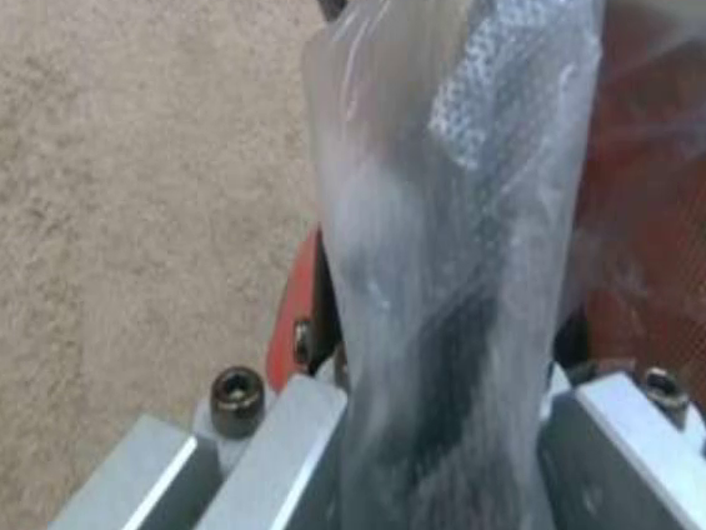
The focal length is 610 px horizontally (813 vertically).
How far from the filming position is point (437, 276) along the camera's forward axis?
0.081 metres

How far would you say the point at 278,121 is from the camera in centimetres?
45.0

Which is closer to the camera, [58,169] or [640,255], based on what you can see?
[640,255]

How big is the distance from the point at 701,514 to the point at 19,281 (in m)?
0.406

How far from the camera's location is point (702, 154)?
0.640 ft

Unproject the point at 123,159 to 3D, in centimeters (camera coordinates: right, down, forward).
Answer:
(-15.9, -5.5, 41.7)

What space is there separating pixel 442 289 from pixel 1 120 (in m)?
0.412

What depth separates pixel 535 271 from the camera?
0.262 ft

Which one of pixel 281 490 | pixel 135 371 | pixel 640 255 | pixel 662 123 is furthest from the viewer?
pixel 135 371

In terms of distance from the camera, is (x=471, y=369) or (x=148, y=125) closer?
(x=471, y=369)

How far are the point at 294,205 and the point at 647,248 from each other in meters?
0.275

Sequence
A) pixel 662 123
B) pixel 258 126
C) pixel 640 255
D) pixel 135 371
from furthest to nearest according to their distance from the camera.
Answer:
pixel 258 126 > pixel 135 371 > pixel 640 255 > pixel 662 123

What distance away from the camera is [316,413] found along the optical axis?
8.8cm

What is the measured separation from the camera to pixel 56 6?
42.5 cm

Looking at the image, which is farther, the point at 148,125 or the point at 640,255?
the point at 148,125

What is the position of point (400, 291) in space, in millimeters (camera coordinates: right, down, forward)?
(7, 3, 86)

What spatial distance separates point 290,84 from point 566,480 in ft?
1.302

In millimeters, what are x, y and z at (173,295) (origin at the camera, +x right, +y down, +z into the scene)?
(-121, 15, 410)

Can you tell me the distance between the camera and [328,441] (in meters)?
0.084

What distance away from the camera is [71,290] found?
39.5 centimetres

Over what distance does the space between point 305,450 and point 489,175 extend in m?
0.036

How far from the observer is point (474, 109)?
0.253ft

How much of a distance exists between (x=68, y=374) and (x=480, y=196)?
37.0 cm
